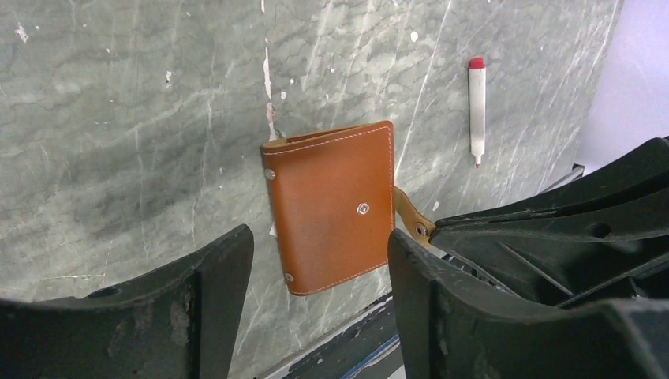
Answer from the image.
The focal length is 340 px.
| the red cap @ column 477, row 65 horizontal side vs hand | right |
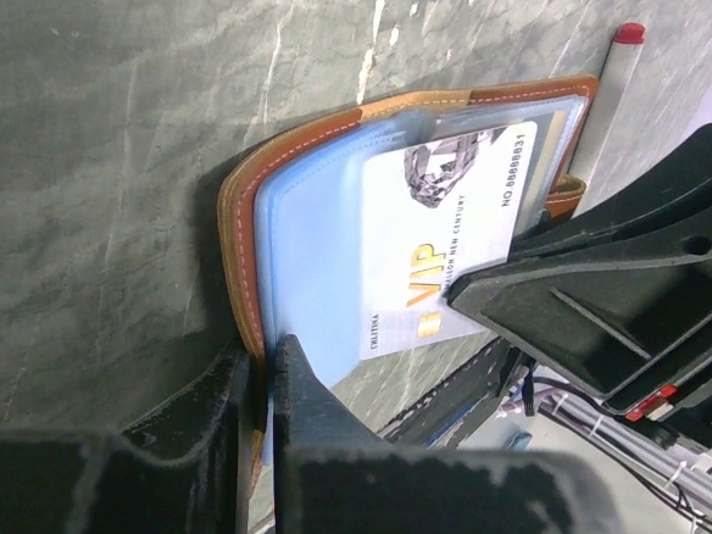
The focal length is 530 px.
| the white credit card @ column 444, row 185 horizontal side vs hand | right |
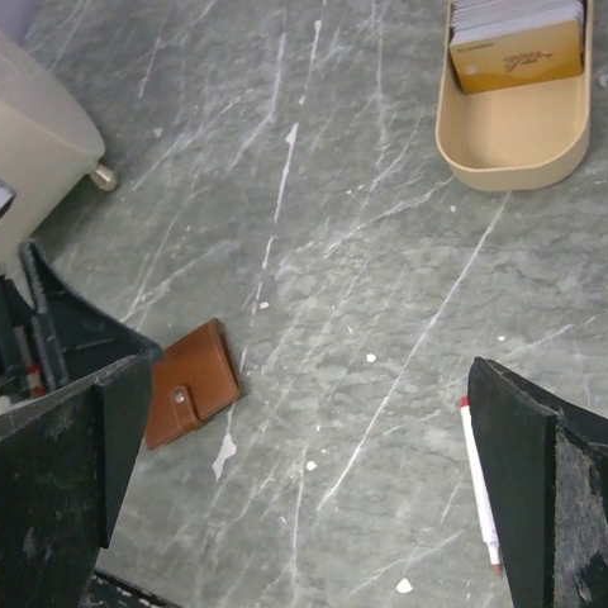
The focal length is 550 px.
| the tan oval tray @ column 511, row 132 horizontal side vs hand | right |
